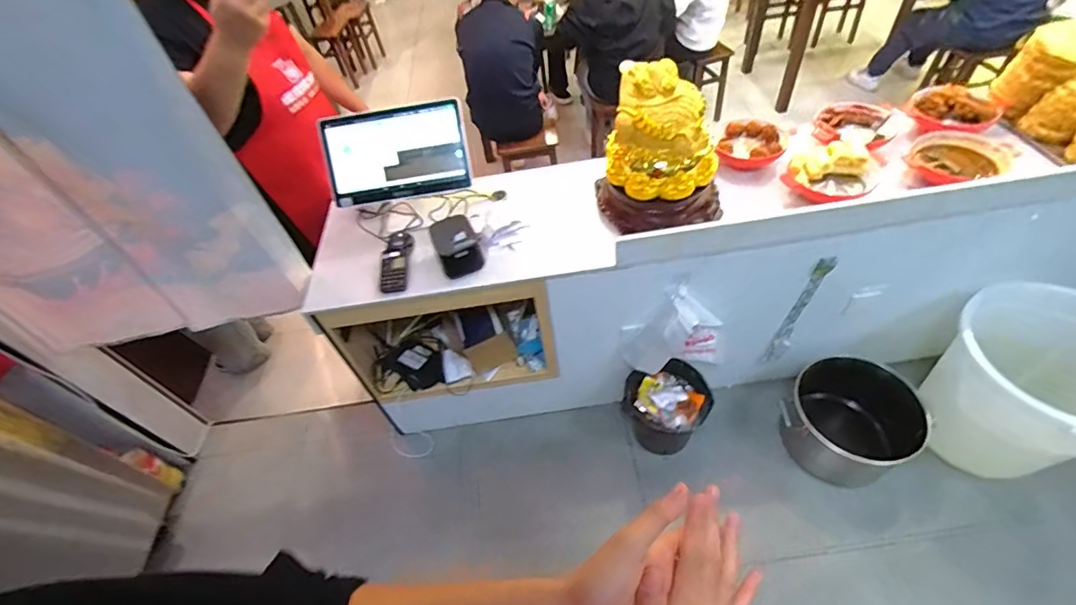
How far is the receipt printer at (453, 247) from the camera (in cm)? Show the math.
Edge pixels: (446, 217), (469, 274)
Actual span ≈ 16.3 cm
Apparent span = sqrt((469 - 446)^2 + (274 - 217)^2) = 61 px
Focal length ≈ 490 px
Depth = focal length * actual span / apparent span = 490 * 16.3 / 61 = 130.9 cm
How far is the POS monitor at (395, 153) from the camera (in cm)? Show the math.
Edge pixels: (327, 165), (467, 142)
Actual span ≈ 38.1 cm
Apparent span = sqrt((467 - 327)^2 + (165 - 142)^2) = 142 px
Depth = focal length * actual span / apparent span = 490 * 38.1 / 142 = 131.5 cm
